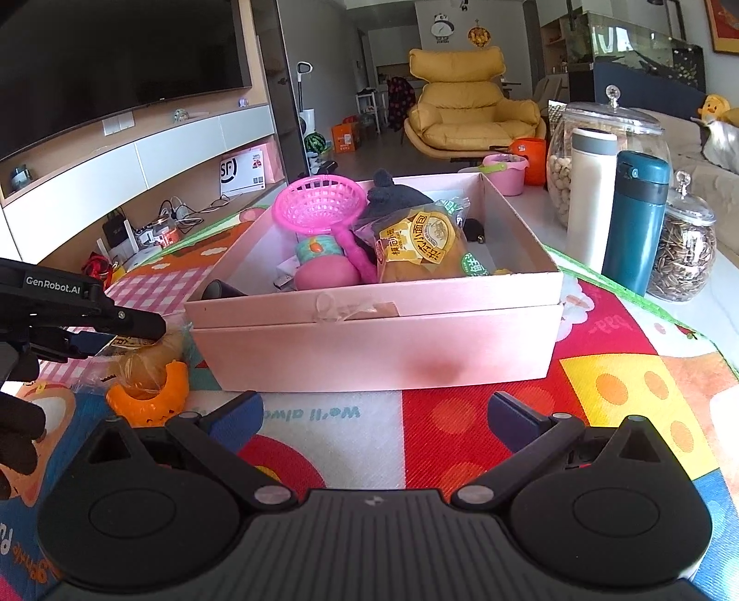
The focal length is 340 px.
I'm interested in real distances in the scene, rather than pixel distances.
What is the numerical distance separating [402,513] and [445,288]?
11.0 cm

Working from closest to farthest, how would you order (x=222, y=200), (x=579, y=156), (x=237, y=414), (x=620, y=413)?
1. (x=237, y=414)
2. (x=620, y=413)
3. (x=579, y=156)
4. (x=222, y=200)

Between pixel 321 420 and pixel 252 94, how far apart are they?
2179 mm

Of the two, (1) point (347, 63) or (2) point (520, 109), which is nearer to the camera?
(2) point (520, 109)

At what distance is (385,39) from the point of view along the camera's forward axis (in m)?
4.457

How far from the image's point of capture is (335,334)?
0.547ft

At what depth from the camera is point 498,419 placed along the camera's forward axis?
11.6 cm

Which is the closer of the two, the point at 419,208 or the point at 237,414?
the point at 237,414

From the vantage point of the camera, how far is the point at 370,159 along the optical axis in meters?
3.201

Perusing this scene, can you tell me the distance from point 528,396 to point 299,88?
9.919 ft

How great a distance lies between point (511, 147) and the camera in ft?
2.644

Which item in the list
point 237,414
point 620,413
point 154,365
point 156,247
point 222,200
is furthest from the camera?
point 222,200

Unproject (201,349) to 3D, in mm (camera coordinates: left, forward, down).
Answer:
(101, 182, 22)

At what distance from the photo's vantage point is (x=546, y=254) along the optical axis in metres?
0.156

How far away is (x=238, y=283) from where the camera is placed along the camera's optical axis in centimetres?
22.7

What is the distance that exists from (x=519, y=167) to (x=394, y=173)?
2038 millimetres

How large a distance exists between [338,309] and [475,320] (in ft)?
0.210

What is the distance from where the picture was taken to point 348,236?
0.837 ft

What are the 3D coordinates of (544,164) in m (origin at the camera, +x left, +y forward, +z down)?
(-0.441, 0.761, -0.382)

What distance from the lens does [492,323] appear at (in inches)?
6.15

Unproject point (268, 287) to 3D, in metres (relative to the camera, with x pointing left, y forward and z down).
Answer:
(0.086, 0.272, -0.020)

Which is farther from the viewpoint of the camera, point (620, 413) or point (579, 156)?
point (579, 156)

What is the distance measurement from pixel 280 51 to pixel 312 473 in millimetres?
2598
